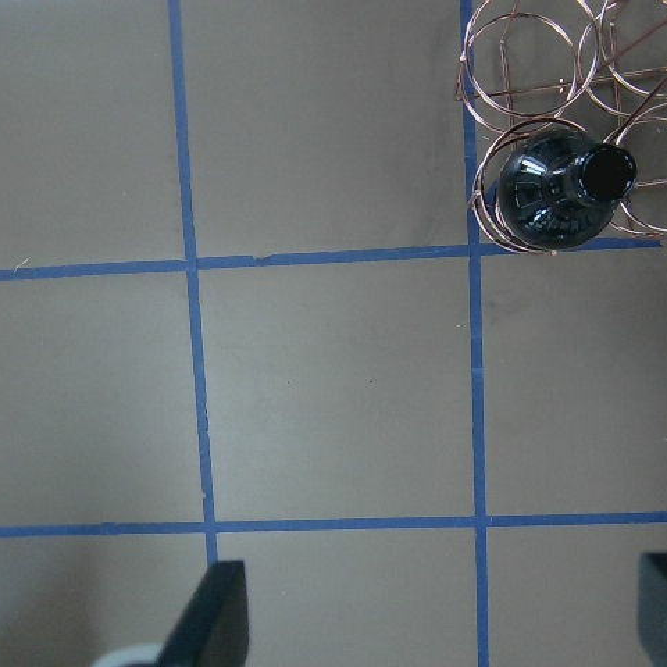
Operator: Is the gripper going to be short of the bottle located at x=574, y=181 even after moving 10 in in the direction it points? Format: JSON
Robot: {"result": false}
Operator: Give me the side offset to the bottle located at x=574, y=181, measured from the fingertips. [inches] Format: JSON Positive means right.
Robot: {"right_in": 2.9}
